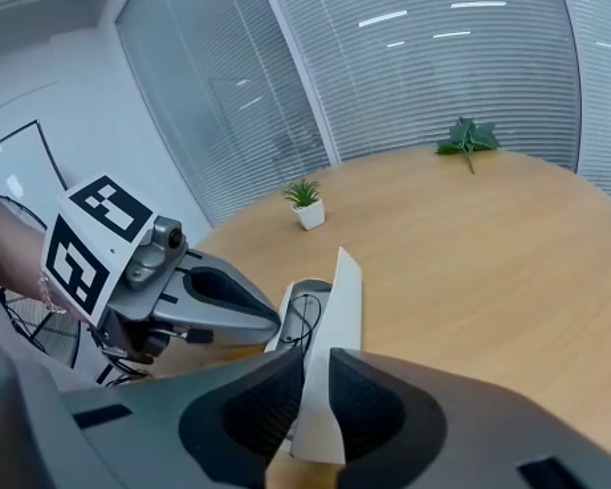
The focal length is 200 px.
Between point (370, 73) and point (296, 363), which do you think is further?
point (370, 73)

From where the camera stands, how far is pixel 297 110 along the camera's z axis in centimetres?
85.6

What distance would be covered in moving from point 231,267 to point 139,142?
5.994 feet

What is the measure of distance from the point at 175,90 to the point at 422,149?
1500 millimetres

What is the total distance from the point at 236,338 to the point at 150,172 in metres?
1.809

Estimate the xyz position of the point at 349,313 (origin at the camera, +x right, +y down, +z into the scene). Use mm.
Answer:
(38, 60, 167)

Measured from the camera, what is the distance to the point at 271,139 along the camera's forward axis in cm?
99.9

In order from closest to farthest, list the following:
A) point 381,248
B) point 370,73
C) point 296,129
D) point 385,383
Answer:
point 385,383
point 381,248
point 370,73
point 296,129

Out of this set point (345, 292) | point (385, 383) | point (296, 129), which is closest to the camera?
point (385, 383)

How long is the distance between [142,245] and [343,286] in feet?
0.562

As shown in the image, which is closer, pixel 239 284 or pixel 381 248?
pixel 239 284

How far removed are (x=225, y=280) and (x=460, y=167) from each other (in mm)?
560

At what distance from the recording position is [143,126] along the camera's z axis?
48.50 inches

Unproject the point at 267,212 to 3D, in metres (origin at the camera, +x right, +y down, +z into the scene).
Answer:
(-0.116, -0.096, 0.596)

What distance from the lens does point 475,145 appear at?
45.1 cm

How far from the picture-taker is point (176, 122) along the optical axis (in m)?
1.160

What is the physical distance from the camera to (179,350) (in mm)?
240

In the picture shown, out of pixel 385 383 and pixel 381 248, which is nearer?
pixel 385 383

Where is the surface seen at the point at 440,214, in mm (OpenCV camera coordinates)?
(217, -50, 283)

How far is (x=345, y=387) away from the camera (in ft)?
0.281

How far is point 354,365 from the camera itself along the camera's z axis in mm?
83

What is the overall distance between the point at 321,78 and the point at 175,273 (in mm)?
959

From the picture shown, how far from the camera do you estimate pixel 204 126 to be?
1.104 m
